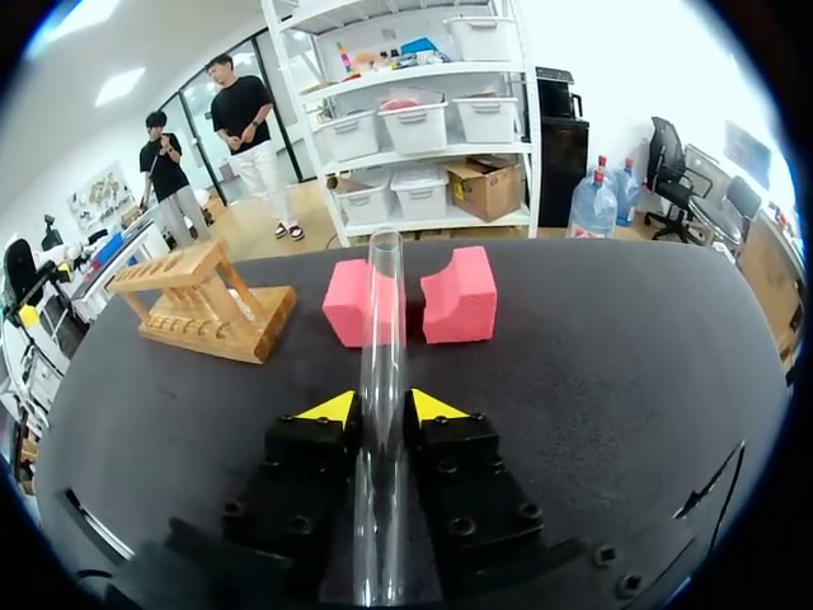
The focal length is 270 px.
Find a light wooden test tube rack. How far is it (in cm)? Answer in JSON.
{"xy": [198, 317], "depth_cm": 20.8}
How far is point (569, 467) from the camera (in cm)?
8.6
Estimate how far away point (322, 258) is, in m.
0.253
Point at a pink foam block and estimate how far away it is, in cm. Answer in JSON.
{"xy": [461, 292], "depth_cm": 12.9}
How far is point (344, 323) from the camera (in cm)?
15.1
